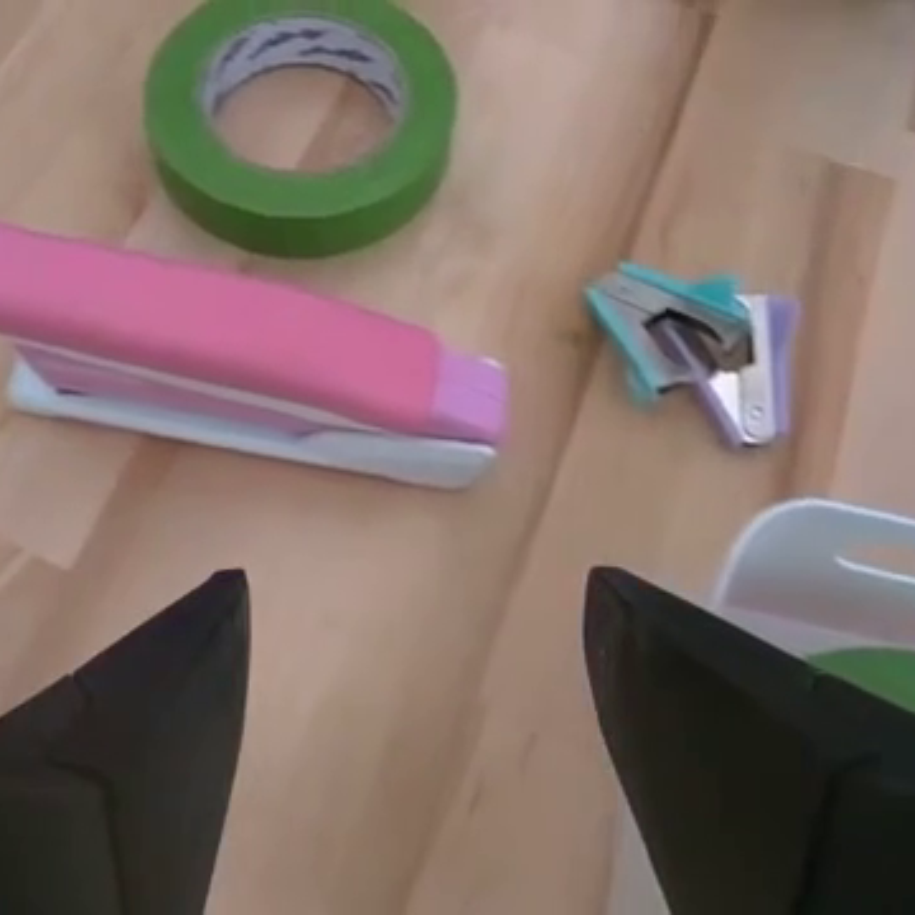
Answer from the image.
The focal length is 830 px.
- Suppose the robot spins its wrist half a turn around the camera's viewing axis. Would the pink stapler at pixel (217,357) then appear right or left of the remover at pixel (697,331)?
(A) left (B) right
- (B)
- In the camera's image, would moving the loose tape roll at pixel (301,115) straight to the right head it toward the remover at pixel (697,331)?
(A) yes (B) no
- (A)
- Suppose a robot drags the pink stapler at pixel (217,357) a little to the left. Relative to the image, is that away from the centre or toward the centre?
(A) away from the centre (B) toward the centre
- (A)
